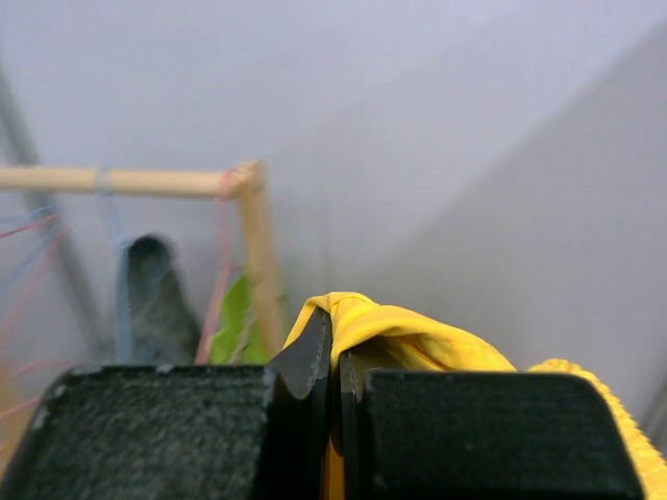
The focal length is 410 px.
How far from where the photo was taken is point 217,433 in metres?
0.03

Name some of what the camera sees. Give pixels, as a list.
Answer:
- yellow cloth [418, 339]
